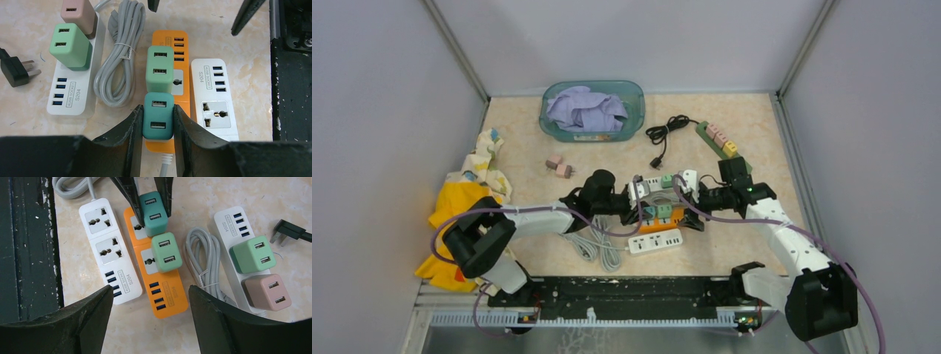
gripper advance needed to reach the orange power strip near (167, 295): 2.4 centimeters
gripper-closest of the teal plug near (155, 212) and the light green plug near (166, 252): The light green plug
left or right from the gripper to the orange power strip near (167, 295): Right
